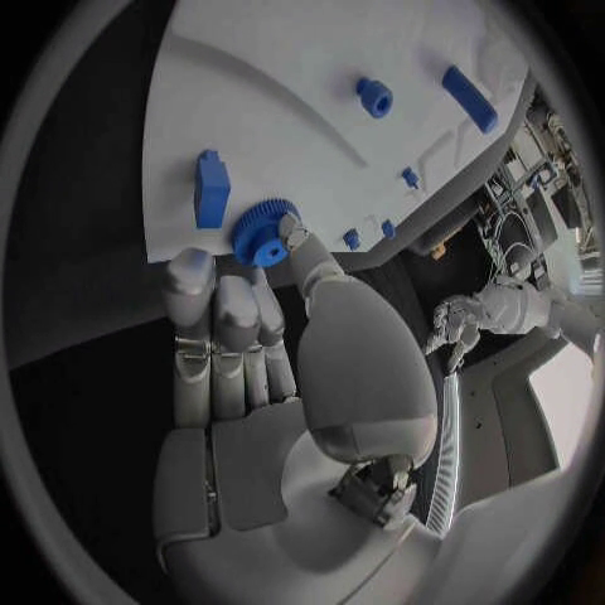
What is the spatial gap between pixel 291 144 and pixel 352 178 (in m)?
0.071

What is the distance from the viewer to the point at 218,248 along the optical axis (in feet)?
0.431

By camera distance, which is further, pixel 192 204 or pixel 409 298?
pixel 409 298

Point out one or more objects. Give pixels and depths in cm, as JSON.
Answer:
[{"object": "blue gear", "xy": [261, 235], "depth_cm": 12.5}]

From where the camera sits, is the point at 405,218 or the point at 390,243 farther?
the point at 390,243

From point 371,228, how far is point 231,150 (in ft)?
0.794

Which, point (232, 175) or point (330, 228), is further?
point (330, 228)

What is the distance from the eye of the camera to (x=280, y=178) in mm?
102

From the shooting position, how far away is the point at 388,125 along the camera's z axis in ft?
0.286

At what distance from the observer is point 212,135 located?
0.059m

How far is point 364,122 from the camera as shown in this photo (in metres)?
0.081

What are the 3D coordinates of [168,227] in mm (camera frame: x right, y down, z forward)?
(-82, -38, 86)

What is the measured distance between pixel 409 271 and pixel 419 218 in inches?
96.62

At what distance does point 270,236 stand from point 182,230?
0.210 feet

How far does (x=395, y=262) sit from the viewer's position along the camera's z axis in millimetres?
2039

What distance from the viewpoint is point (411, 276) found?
7.715 ft

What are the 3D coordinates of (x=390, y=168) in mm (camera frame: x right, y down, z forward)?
(92, -106, 135)

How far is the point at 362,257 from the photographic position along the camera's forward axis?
1.421ft
